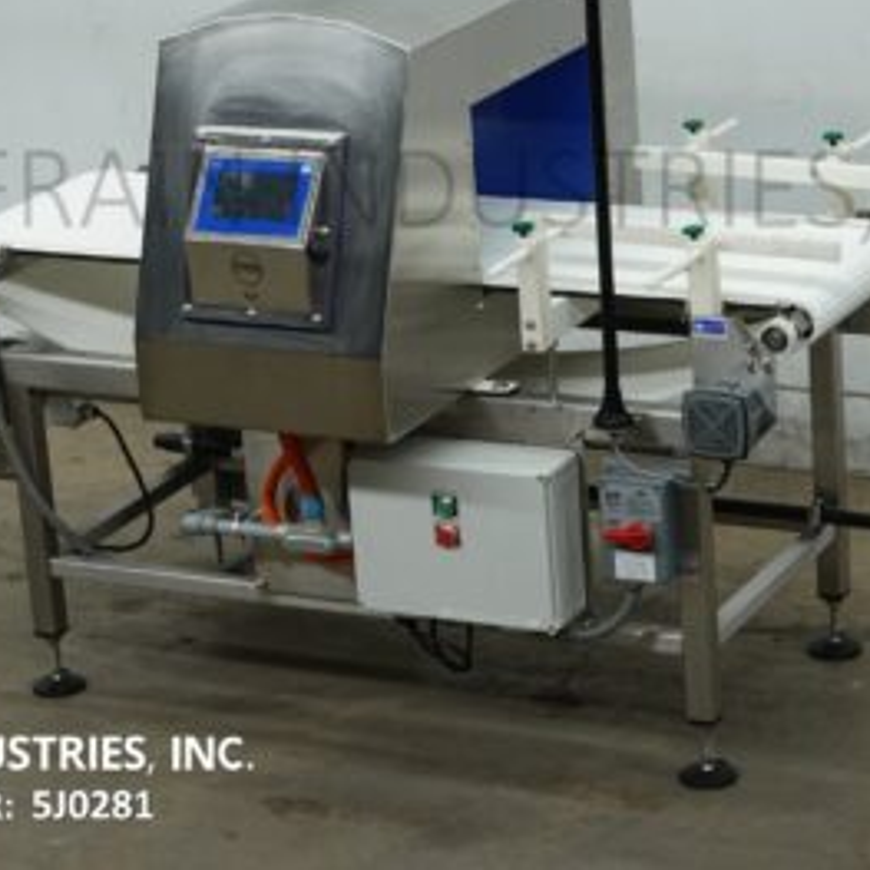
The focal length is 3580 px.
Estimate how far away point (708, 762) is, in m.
5.976
